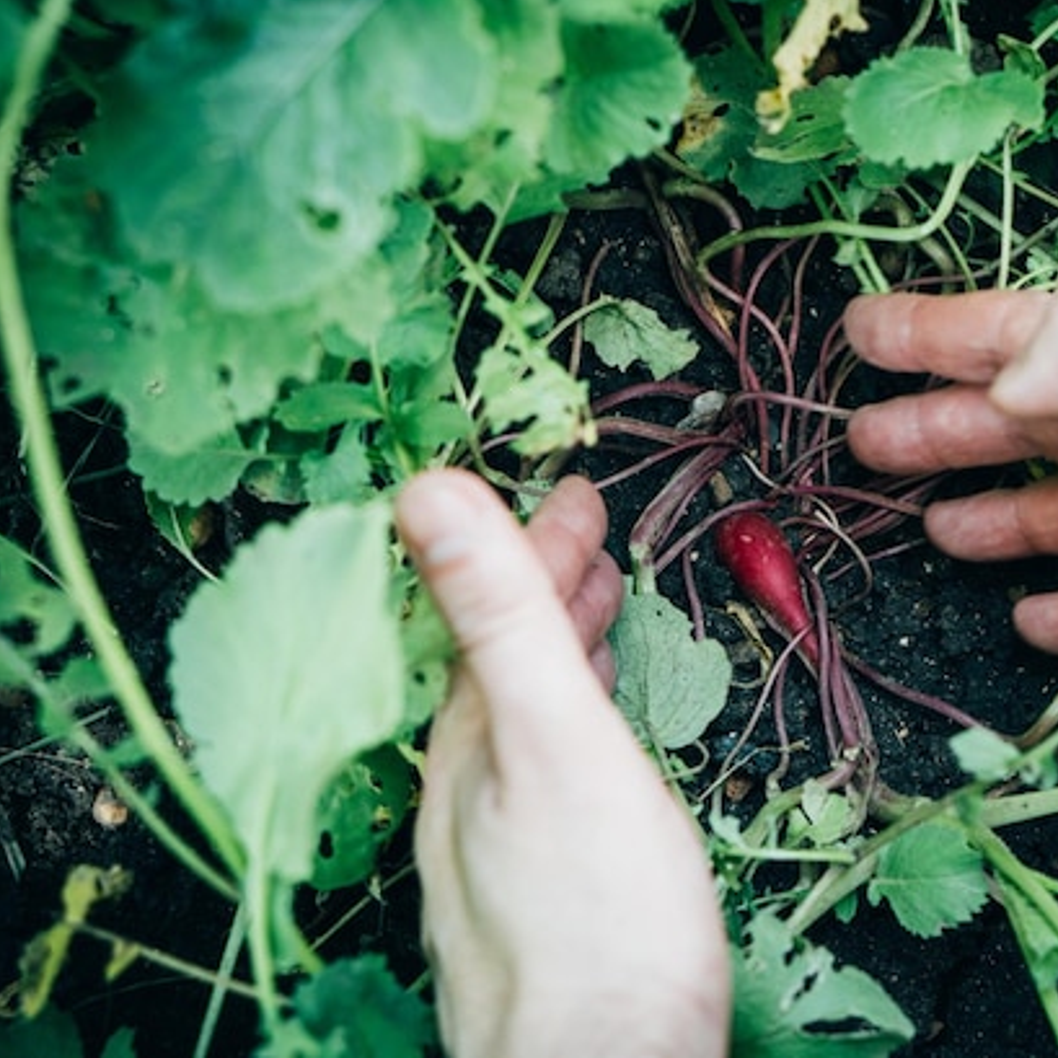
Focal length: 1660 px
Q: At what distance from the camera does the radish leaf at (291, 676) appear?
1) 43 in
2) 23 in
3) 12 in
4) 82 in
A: 3
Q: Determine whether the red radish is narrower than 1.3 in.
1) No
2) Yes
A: 2
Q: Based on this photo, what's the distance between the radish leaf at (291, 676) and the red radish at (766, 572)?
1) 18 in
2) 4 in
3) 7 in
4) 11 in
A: 3
